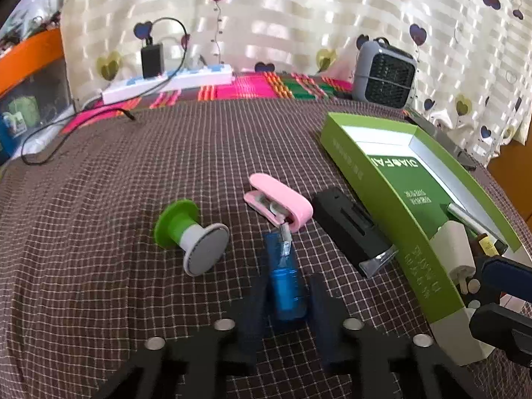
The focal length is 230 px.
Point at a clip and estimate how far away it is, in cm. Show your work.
Position in the image: (274, 200)
Endpoints: (267, 218), (287, 186)
Span in pixels = sqrt((287 - 267)^2 + (218 - 186)^2) = 38 px
True span ≈ 2.5 cm
Depth = focal length * true span / span in pixels = 230 * 2.5 / 38 = 15.1 cm
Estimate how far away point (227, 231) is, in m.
0.126
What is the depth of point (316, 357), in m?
0.105
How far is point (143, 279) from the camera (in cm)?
11.6
